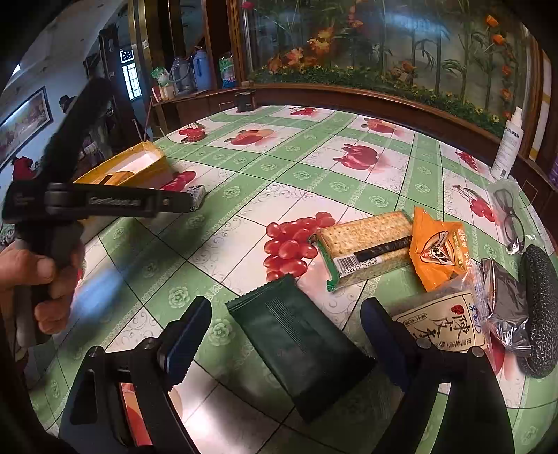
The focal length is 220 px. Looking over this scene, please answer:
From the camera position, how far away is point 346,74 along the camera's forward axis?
89.2 centimetres

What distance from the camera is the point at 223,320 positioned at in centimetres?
14.0

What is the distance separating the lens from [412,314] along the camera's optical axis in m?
0.103

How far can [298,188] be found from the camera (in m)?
0.238

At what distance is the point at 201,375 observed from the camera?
113 mm

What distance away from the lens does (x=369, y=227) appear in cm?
16.6

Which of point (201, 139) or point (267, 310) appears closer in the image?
point (267, 310)

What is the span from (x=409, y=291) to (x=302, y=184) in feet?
0.535

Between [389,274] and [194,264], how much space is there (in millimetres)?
164

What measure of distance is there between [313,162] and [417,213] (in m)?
0.178

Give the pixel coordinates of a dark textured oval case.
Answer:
(538, 314)

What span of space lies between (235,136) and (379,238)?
1.132 feet

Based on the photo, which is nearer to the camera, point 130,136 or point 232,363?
point 232,363

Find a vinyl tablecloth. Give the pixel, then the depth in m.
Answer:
(314, 168), 0.269 m

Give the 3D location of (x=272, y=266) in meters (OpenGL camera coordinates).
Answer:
(-0.010, -0.021, -0.168)

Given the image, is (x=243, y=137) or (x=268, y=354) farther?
(x=243, y=137)

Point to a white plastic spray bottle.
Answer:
(507,147)

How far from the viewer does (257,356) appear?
122 mm

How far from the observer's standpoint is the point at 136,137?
8.767ft

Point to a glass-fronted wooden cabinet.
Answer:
[383, 52]

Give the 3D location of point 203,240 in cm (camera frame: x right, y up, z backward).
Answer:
(-7.7, 0.0, -19.5)
